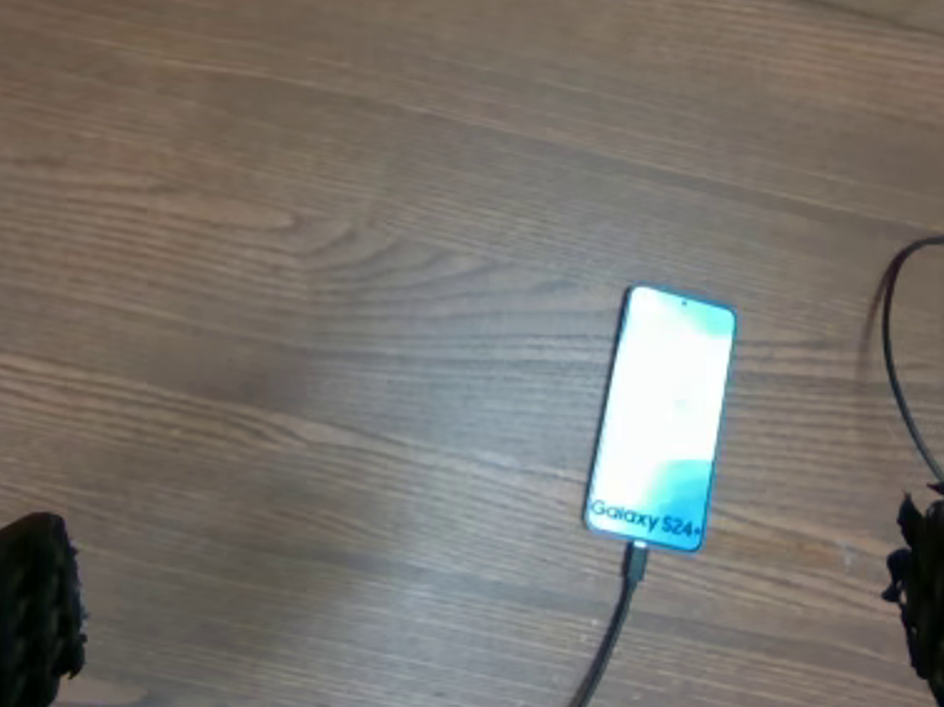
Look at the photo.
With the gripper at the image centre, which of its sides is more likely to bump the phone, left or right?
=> Right
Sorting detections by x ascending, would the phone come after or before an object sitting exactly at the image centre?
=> After
